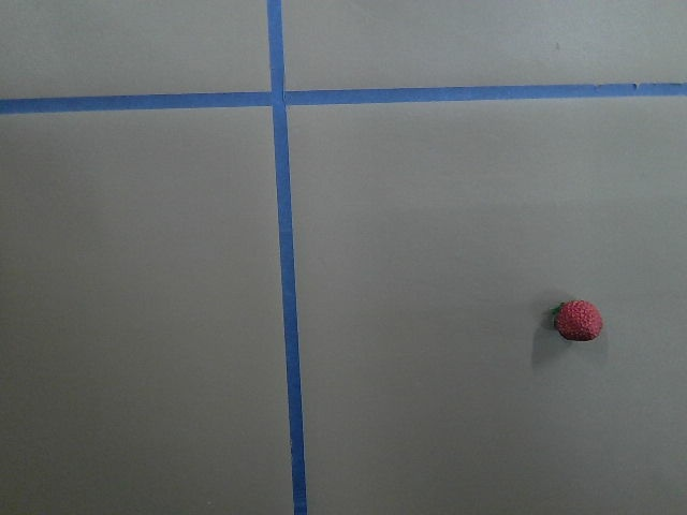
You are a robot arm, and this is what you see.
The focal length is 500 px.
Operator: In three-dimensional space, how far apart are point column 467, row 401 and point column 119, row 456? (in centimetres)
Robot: 25.8 cm.
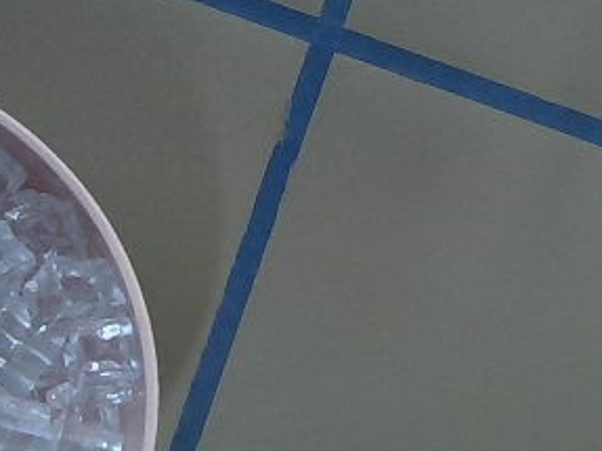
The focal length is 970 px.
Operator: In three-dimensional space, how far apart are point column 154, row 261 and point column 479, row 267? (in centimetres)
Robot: 12.8 cm.
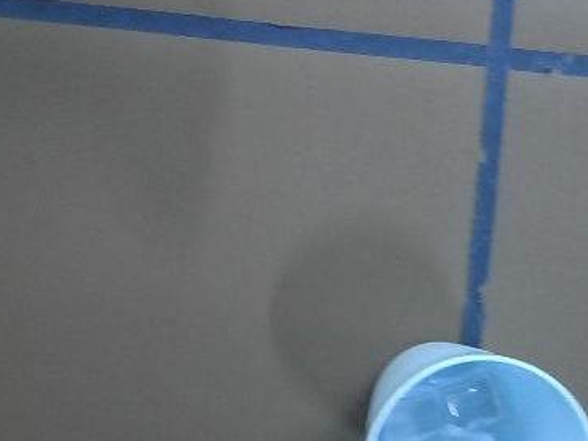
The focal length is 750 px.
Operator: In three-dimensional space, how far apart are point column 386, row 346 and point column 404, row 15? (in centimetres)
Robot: 14.5 cm.
